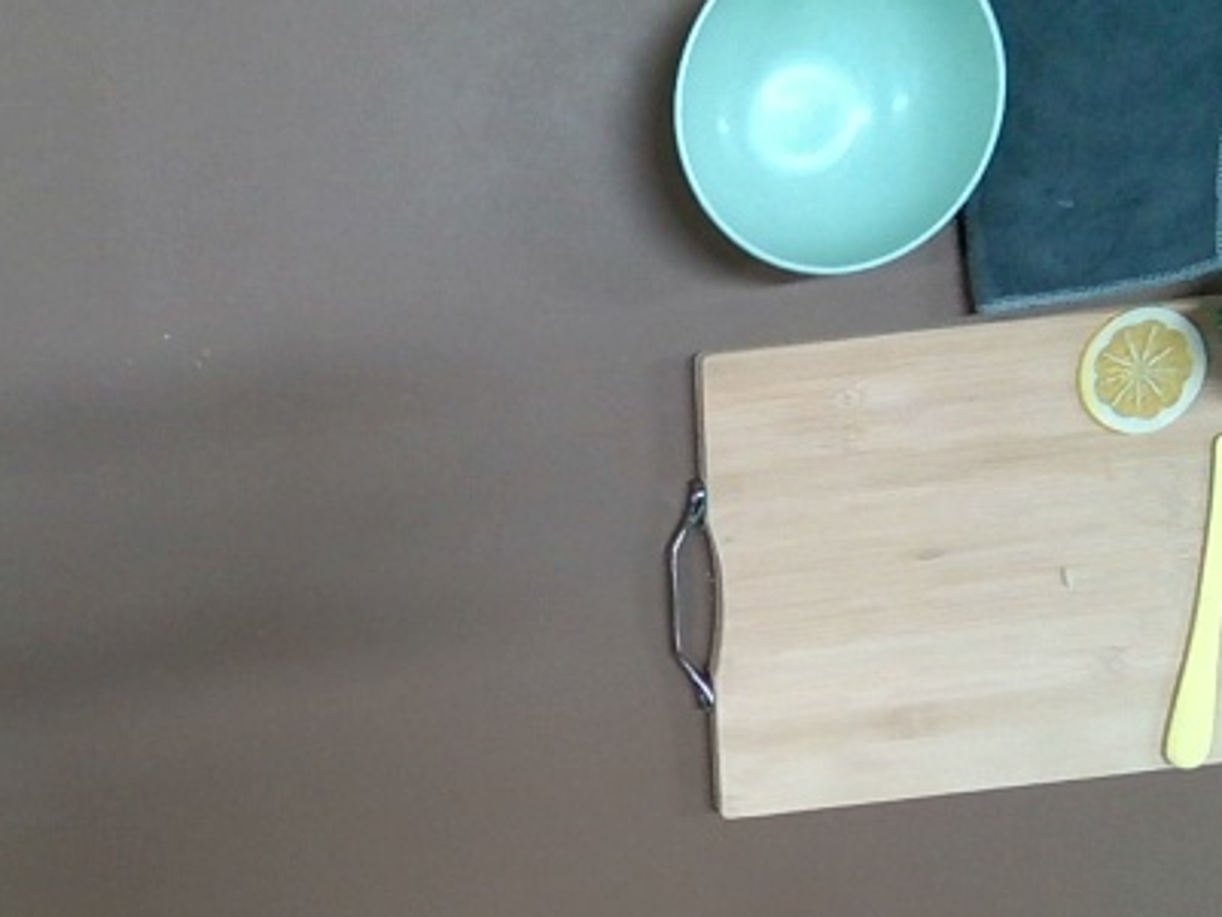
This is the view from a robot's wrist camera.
Question: Is the lemon slice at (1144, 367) too broad to fit between fingers with a 1 in opening?
Answer: Yes

Question: In which horizontal direction must the cutting board at (955, 565) be translated to be centred in the frame?
Answer: left

Question: For a robot that picked up the lemon slice, which way would it carry it to reach the cutting board at (955, 565), left or right in the frame?
Answer: left

Question: Going by the picture alone, is the cutting board at (955, 565) up or down from the lemon slice? One word.
Answer: down

